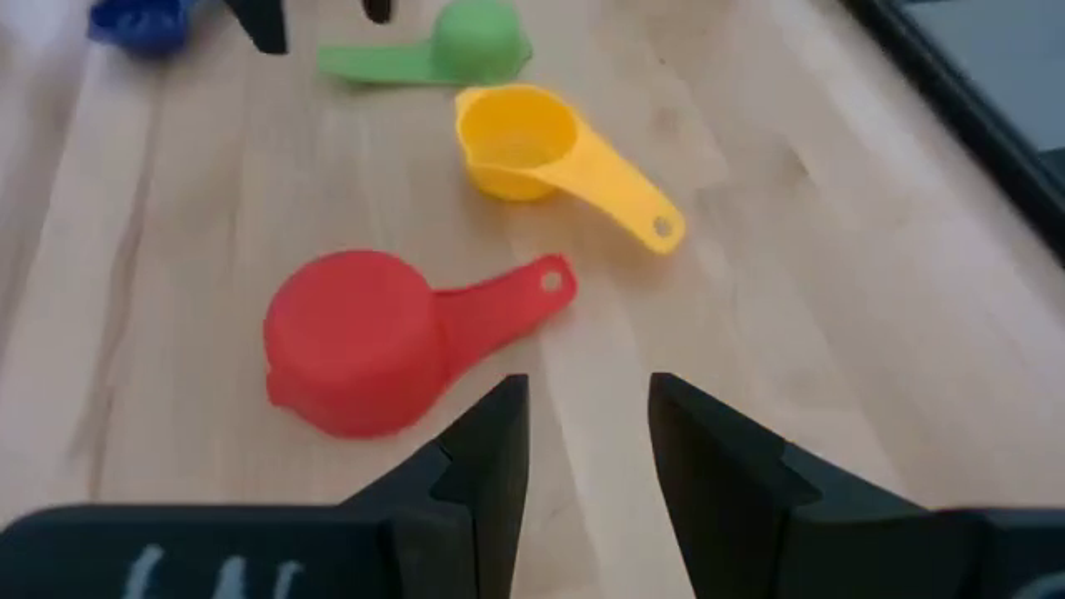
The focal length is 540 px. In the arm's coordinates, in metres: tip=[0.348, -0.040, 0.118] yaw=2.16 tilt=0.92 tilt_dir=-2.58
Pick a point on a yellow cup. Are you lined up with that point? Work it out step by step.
Yellow cup: pixel (533, 142)
Going straight down, the gripper lands at: (550, 515)
Offset right in the picture ~ -0.008 m
Offset up in the picture ~ 0.194 m
Picture right, in the arm's axes = (cos(yaw), sin(yaw)) = (cos(2.16), sin(2.16)) = (-0.556, 0.831)
Picture up, in the arm's axes = (-sin(yaw), cos(yaw)) = (-0.831, -0.556)
Move = offset right * picture right + offset up * picture up = -0.008 * (-0.556, 0.831) + 0.194 * (-0.831, -0.556) = (-0.157, -0.115) m
New position = tip + move = (0.348, -0.040) + (-0.157, -0.115) = (0.191, -0.155) m
Distance to move = sqrt((-0.157)**2 + (-0.115)**2) = 0.195 m
Lined up (within 0.02 m)? 0.195 >= 0.02, so no
